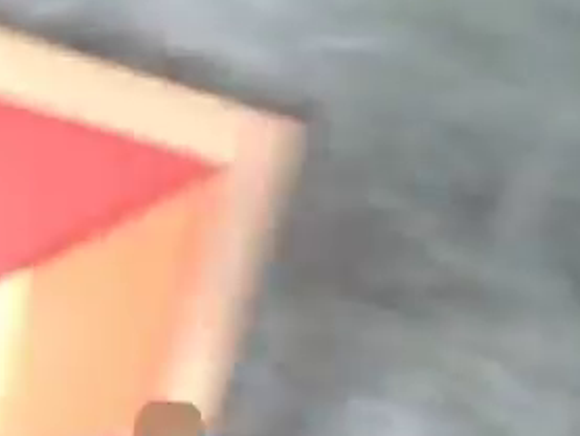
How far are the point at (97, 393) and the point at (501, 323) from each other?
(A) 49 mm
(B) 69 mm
(B)
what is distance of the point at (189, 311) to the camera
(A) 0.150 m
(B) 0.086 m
(A)
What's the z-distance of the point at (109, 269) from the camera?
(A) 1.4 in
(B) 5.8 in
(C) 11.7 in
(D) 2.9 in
(B)
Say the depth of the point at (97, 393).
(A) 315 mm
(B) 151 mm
(B)
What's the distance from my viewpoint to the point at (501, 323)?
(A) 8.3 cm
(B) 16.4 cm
(B)
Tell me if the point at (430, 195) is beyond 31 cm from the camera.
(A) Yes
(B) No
(B)
